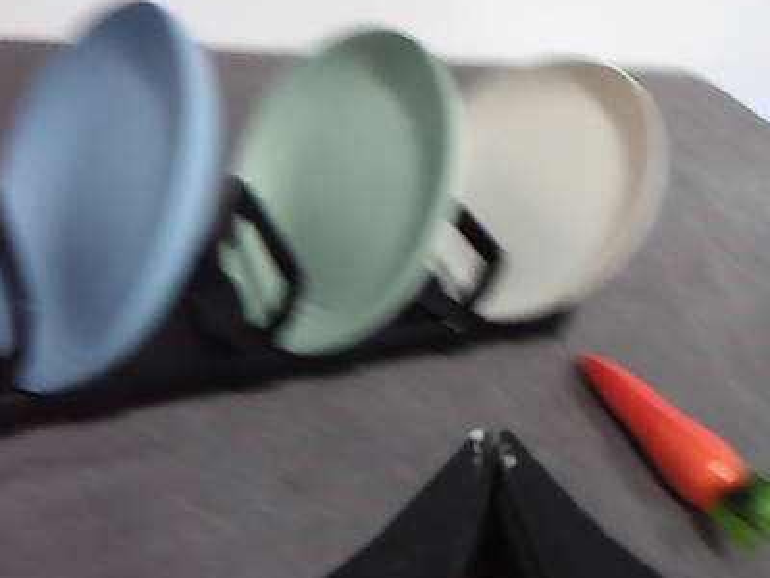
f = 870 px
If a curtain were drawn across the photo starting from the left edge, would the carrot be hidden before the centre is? No.
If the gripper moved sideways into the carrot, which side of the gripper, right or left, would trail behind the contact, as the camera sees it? Left.
